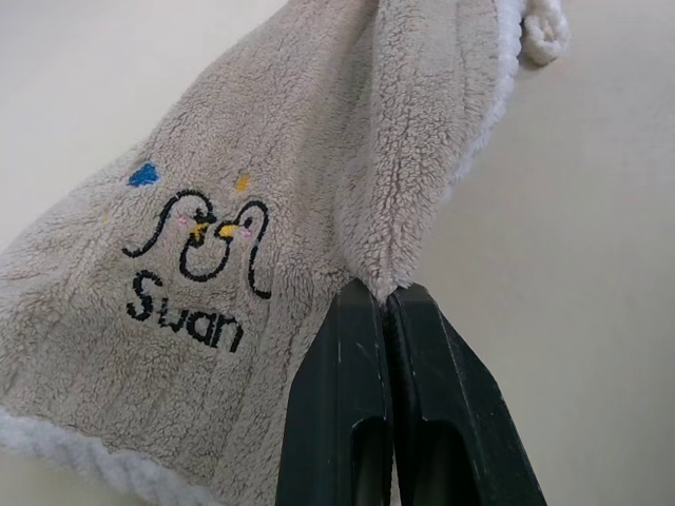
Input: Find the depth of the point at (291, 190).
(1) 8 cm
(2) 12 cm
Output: 2
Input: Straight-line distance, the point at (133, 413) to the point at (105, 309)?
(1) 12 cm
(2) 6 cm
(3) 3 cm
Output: 3
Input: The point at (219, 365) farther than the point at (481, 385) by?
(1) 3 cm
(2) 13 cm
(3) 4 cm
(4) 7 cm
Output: 3
